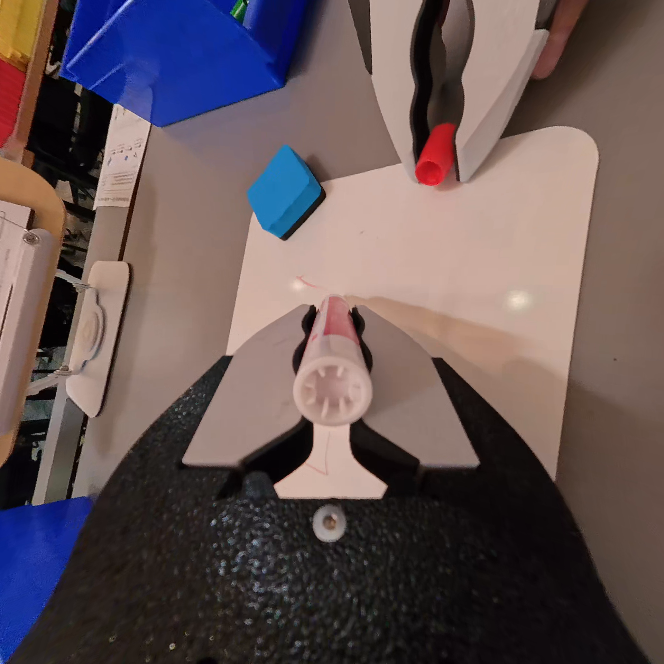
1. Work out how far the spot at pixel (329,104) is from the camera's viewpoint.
217 mm.
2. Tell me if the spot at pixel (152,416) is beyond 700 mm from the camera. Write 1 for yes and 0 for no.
0
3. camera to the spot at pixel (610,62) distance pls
124 mm.
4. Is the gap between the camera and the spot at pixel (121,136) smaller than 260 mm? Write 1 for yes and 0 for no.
0
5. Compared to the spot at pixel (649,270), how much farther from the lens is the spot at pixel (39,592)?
108 mm.
